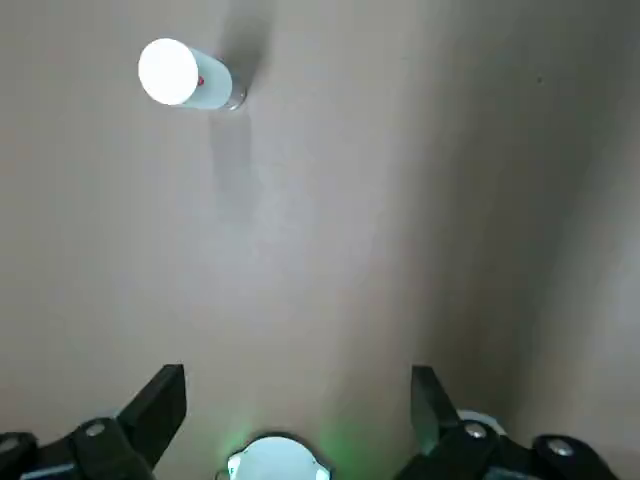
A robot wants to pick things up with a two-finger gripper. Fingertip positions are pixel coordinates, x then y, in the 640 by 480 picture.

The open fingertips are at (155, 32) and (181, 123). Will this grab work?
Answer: Yes

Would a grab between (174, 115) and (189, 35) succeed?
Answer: Yes

